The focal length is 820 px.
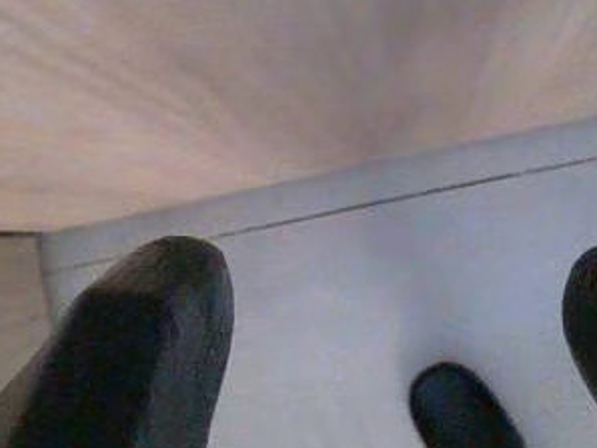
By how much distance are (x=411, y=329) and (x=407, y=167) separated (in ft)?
0.429

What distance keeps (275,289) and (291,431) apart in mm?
117

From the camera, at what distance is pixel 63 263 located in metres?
0.689

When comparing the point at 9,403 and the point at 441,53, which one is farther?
the point at 441,53

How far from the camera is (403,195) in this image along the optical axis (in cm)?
65.0

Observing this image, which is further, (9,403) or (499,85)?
(499,85)

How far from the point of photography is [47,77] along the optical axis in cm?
23.0

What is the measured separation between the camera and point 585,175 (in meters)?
0.631

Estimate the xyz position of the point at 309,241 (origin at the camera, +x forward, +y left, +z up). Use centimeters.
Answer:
(66.2, -0.9, -1.3)

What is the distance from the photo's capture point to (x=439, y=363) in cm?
65.1

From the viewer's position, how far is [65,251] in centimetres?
68.8

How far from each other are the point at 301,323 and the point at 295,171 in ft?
0.470

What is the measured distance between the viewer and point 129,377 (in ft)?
0.222

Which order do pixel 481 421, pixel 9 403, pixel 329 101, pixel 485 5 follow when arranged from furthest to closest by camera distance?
1. pixel 481 421
2. pixel 329 101
3. pixel 485 5
4. pixel 9 403

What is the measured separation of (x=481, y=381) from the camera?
2.125 feet

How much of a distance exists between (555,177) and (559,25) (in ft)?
1.247

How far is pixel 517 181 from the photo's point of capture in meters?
0.638

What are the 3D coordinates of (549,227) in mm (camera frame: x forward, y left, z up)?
(636, -200, -2)

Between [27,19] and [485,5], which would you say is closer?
[27,19]

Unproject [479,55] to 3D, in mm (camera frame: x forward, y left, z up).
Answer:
(306, -69, 65)

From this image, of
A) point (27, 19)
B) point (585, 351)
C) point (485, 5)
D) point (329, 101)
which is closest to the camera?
point (585, 351)

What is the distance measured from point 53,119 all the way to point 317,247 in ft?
1.271

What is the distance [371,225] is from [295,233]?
6.2cm
